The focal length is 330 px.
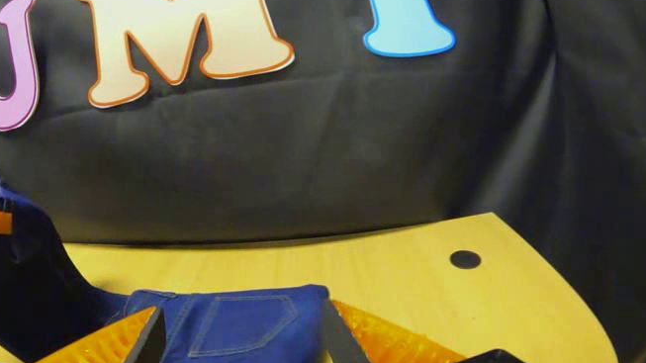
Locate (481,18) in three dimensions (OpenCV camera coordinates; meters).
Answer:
(0.319, -0.325, 0.459)

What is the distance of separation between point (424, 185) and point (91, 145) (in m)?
0.62

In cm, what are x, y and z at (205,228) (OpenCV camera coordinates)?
(-22.1, 10.5, 56.5)

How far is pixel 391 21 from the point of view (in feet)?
1.49

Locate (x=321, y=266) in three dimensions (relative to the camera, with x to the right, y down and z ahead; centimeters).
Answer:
(0.2, 16.0, 51.1)

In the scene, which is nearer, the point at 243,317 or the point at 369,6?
the point at 243,317

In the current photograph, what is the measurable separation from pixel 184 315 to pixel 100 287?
250mm

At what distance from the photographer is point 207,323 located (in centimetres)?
33.0

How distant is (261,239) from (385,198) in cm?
25.0

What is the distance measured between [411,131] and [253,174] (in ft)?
0.92

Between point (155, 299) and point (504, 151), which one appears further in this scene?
point (504, 151)

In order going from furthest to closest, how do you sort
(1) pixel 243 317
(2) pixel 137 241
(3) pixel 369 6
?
(2) pixel 137 241 → (3) pixel 369 6 → (1) pixel 243 317

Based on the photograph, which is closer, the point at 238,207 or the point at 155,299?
the point at 155,299

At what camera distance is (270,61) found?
46.2 centimetres

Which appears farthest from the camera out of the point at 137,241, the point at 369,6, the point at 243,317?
the point at 137,241

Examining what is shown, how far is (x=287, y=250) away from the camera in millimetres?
563

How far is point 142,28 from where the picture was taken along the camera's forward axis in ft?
1.34

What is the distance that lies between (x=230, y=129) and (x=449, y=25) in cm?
43.8

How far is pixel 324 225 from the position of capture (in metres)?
0.58

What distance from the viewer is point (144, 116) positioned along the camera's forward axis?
459mm

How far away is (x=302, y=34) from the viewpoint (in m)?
0.46

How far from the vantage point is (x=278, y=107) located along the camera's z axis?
48.5 centimetres

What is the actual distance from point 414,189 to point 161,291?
18.50 inches
